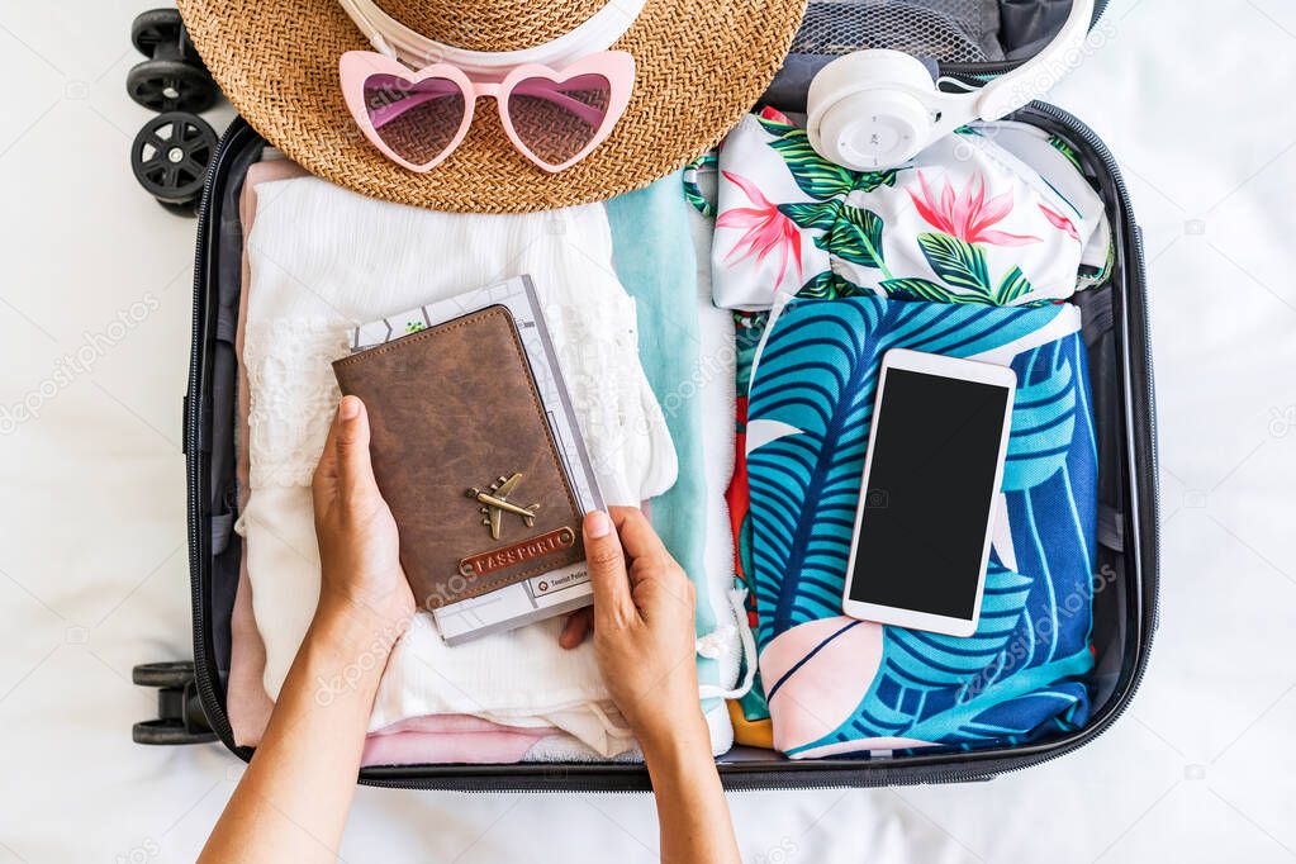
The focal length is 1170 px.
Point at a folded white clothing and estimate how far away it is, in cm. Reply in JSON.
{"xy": [297, 403], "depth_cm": 62.4}
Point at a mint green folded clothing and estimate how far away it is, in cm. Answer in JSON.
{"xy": [669, 364], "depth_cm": 64.2}
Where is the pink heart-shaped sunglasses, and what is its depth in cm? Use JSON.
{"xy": [520, 100], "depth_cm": 63.7}
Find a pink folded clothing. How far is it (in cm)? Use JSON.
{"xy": [251, 646], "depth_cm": 64.2}
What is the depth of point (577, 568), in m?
0.620
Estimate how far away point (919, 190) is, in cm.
65.6
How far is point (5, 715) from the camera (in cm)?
72.8
